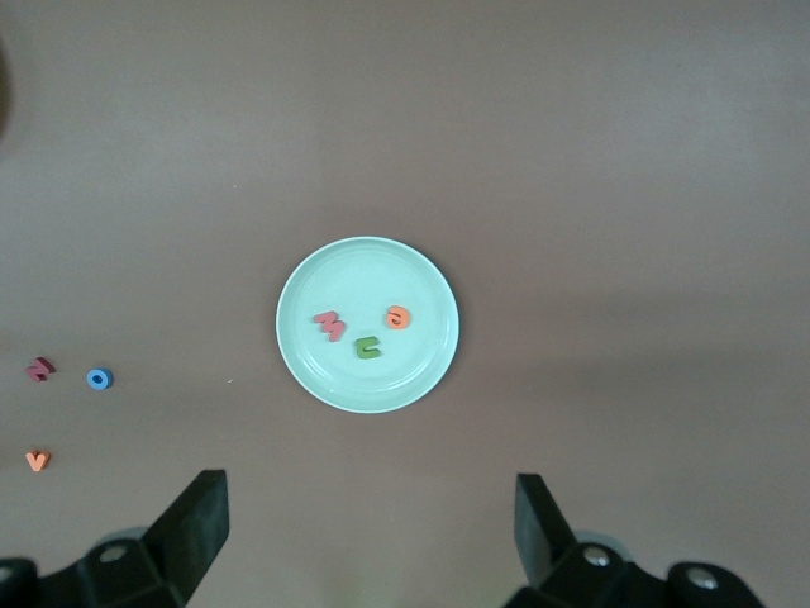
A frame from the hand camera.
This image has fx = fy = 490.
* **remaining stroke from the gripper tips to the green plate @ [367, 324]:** 0.391 metres.
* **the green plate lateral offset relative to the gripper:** Left by 0.031 metres.
